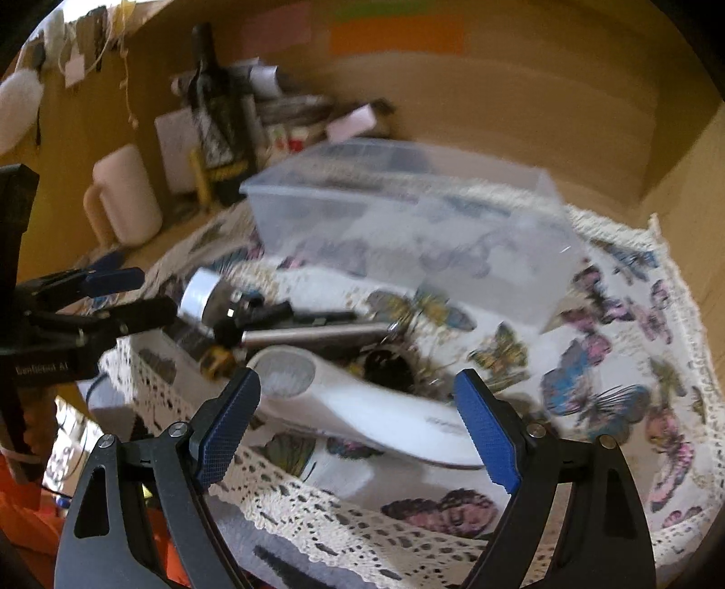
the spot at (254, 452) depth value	12.8 cm
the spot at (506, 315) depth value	18.3 cm
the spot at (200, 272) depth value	19.0 cm
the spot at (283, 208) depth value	20.4 cm
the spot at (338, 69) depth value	32.9 cm
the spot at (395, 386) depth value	14.1 cm
